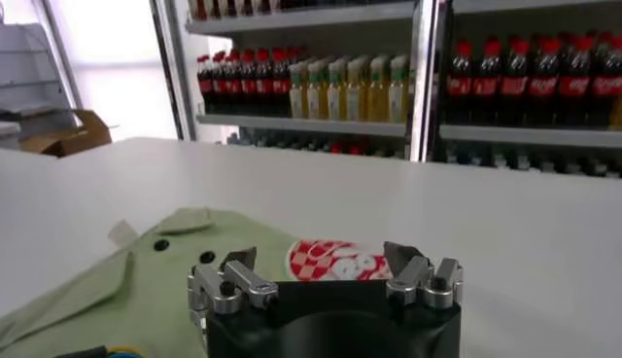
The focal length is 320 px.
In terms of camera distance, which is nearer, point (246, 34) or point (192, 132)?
point (246, 34)

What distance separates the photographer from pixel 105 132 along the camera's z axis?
249.0 cm

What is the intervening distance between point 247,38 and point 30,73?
7.263ft

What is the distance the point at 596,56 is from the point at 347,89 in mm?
678

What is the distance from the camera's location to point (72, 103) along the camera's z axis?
8.785 ft

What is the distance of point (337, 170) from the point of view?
1.781ft

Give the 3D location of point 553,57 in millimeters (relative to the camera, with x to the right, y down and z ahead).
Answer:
(644, -336, 861)

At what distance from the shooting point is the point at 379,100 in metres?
1.076

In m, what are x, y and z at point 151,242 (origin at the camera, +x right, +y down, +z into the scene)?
(-0.192, 0.070, 0.376)

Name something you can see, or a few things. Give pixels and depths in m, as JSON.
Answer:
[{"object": "logo", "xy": [335, 261], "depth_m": 0.311}]

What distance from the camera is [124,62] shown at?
7.596 feet

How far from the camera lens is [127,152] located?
0.713 m

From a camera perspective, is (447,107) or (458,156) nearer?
(447,107)

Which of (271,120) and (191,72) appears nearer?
(271,120)

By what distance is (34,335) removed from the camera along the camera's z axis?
0.865 feet

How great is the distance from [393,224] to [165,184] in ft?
1.235

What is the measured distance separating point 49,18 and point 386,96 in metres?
2.807

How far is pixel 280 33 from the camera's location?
1430 millimetres
